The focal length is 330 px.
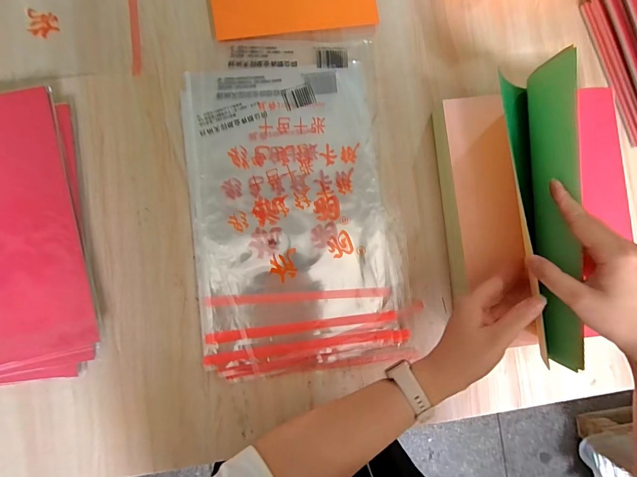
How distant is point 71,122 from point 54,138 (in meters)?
0.028

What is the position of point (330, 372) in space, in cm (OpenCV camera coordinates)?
(1.5, 16.4, 40.6)

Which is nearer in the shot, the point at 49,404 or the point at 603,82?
the point at 49,404

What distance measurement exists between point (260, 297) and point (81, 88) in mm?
342

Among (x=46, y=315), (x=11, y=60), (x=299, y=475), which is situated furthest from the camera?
(x=11, y=60)

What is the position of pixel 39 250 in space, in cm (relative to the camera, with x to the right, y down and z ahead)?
(-32.1, 1.4, 38.2)

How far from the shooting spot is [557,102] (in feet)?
1.044

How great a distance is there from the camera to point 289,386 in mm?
401

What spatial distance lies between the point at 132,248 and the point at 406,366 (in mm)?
341

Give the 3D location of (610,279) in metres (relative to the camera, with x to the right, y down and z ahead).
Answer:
(0.236, 0.033, 0.269)

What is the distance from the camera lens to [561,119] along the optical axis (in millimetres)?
315

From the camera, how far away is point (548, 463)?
1.221m

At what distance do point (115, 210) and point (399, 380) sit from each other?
0.378m

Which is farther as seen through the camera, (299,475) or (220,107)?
(220,107)

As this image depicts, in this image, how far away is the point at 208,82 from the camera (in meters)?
0.418

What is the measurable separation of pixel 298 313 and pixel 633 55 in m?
0.535

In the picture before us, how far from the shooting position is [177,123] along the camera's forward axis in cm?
41.6

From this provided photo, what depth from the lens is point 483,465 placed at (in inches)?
47.36

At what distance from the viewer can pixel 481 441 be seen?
120.8cm

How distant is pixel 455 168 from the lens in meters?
0.388

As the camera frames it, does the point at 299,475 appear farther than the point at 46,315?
No

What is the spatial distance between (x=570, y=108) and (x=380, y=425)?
0.340 m

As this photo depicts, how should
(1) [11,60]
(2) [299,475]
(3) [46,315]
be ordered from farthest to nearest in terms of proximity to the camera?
(1) [11,60], (3) [46,315], (2) [299,475]
